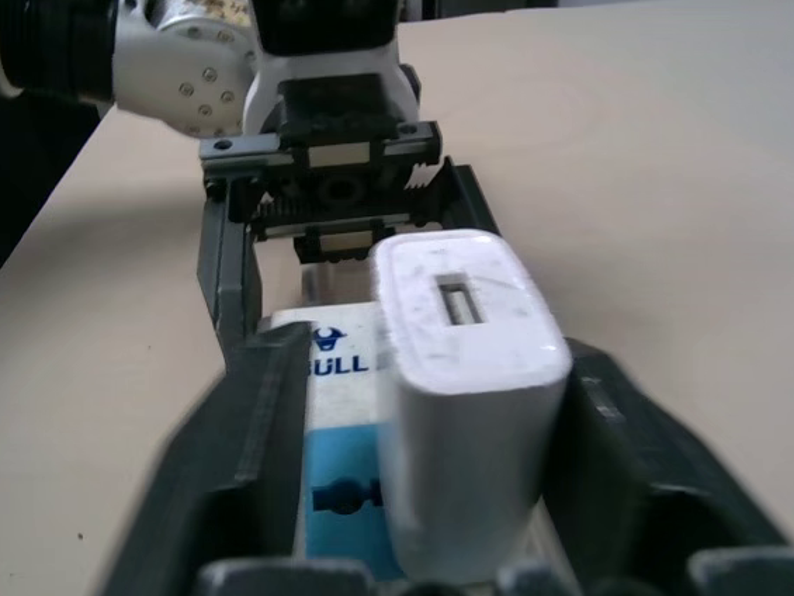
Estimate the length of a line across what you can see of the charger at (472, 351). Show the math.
Real size ≈ 6.0 cm
Edges: (469, 229), (480, 579)
Size in the image = √((480 − 469)² + (579 − 229)²) = 350 px
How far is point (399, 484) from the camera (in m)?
0.085
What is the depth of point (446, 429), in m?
0.073
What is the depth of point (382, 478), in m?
0.098
